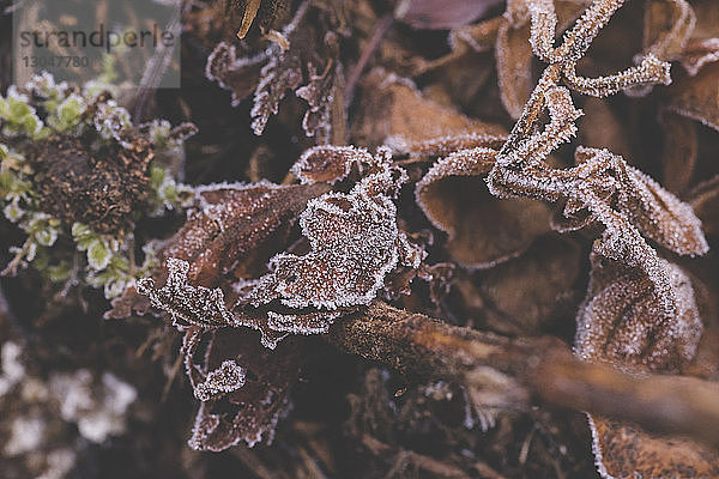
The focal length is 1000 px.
object width the dried brown leaf at 235,225 = 0.02m
straight-line distance the frost-covered leaf at 199,304 to the brown twig at 367,55 = 0.09m
the dried brown leaf at 235,225 distance from the rolled dry leaf at 406,114 = 0.06m
